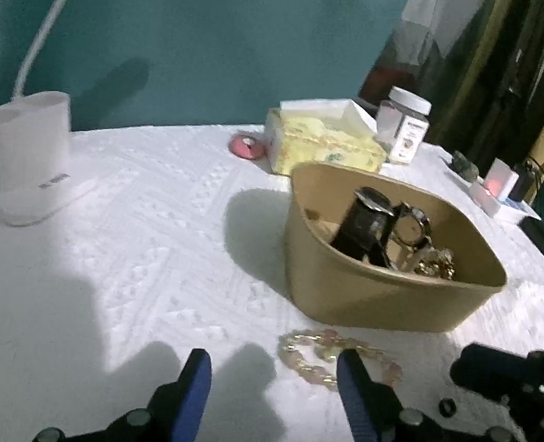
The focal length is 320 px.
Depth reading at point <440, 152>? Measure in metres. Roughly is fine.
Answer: 0.64
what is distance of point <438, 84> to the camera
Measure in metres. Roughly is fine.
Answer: 1.20
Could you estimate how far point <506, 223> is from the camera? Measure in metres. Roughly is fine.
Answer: 0.43
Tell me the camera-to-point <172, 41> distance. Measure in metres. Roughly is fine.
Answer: 0.30
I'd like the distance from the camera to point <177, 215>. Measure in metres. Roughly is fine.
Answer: 0.23
